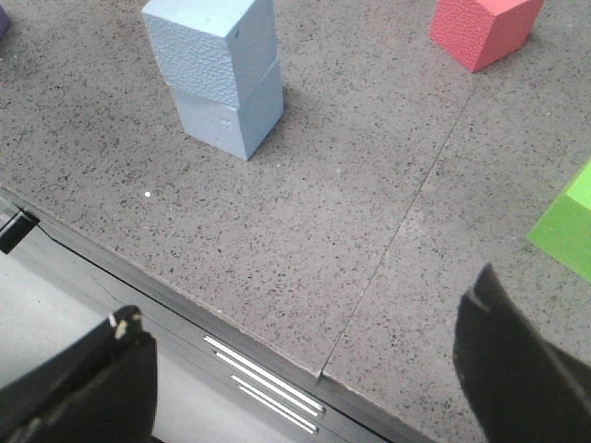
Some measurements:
Prompt: What side-to-side motion aligns the claw with the green cube?
Response: Right: 168 millimetres

Prompt: How far ahead of the fingertips is the green cube, measured along the gripper's pointing direction?
Response: ~175 millimetres

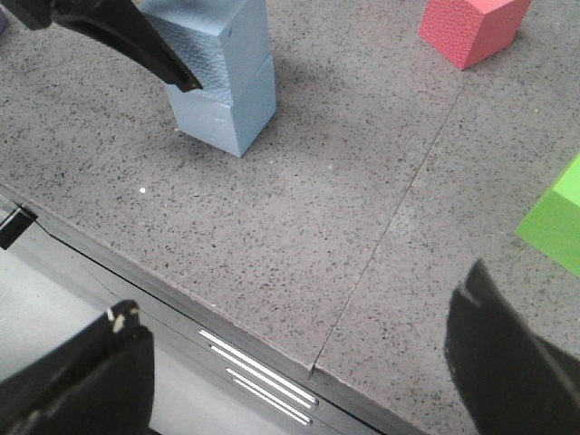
Prompt: What side-to-side motion aligns the claw with the green cube?
Response: Right: 168 millimetres

Prompt: How far ahead of the fingertips is the green cube, measured along the gripper's pointing direction?
Response: ~174 millimetres

